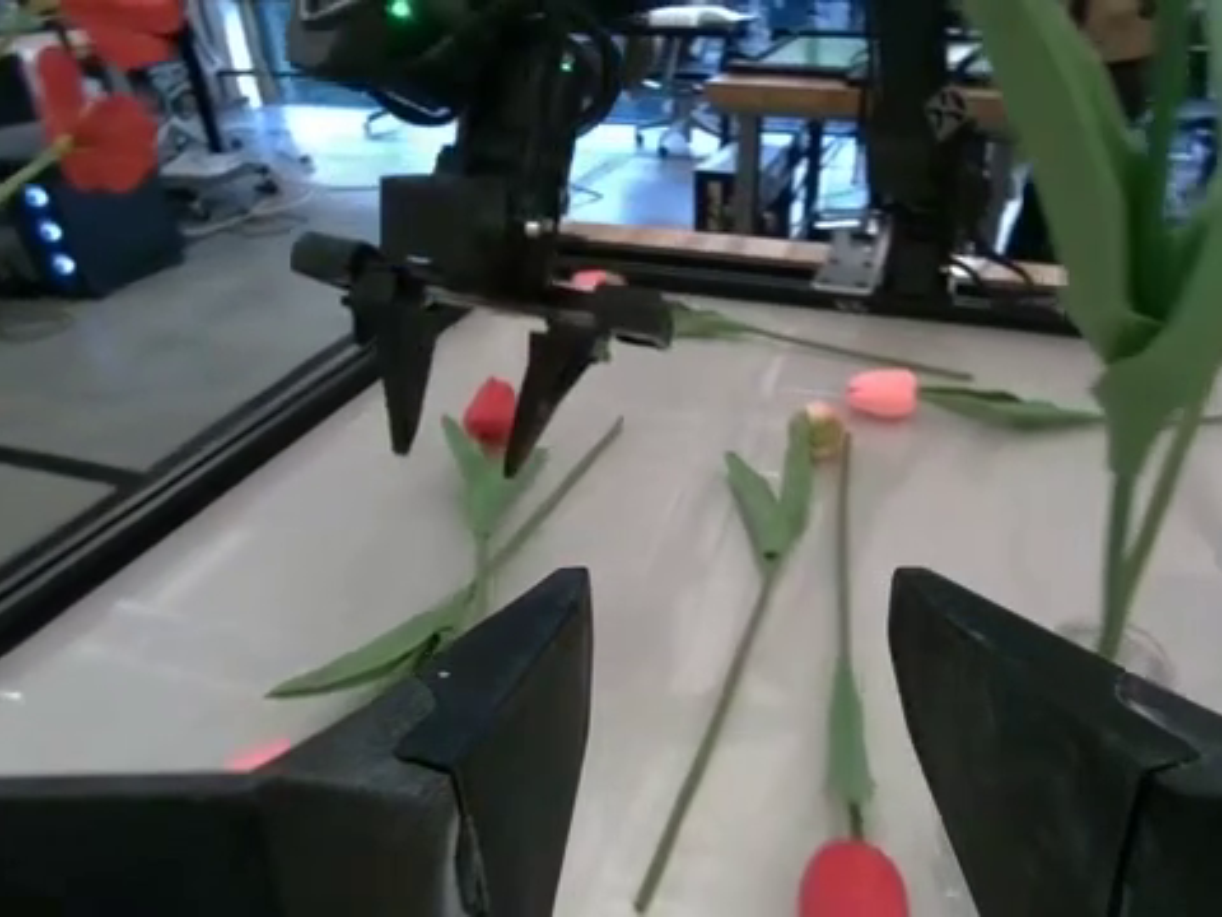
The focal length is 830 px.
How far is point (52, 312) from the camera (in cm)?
273.8
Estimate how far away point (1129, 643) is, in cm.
36.7
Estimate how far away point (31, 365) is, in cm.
240.7
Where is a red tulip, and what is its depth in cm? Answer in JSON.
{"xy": [490, 406], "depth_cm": 49.7}
